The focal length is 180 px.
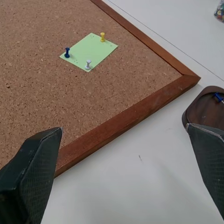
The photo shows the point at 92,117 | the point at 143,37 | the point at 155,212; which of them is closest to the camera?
the point at 155,212

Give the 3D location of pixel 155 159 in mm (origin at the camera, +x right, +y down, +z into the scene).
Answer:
(46, 50, 193)

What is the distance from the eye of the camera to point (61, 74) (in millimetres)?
230

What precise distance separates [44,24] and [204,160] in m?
0.29

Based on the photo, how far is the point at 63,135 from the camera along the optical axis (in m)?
0.18

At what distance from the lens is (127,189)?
0.17 metres

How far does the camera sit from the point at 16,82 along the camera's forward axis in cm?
21.5

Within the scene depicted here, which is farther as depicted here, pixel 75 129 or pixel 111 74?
pixel 111 74

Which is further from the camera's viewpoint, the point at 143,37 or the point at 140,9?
the point at 140,9

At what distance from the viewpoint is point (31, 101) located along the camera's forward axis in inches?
7.99

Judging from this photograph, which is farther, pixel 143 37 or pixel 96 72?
pixel 143 37

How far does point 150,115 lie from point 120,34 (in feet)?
0.48

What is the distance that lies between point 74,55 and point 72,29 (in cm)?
6.0

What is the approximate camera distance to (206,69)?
0.29 metres

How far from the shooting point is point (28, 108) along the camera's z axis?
197 millimetres

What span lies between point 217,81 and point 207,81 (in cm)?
1.7

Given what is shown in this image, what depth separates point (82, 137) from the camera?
18.5 centimetres

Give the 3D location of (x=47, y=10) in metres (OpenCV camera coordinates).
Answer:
(-0.110, -0.172, 0.307)

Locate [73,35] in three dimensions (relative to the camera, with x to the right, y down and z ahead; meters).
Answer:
(-0.059, -0.117, 0.277)

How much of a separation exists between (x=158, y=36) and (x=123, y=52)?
0.10m

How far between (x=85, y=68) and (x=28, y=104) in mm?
84

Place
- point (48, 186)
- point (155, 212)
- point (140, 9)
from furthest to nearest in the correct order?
1. point (140, 9)
2. point (155, 212)
3. point (48, 186)

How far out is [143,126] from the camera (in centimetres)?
21.5
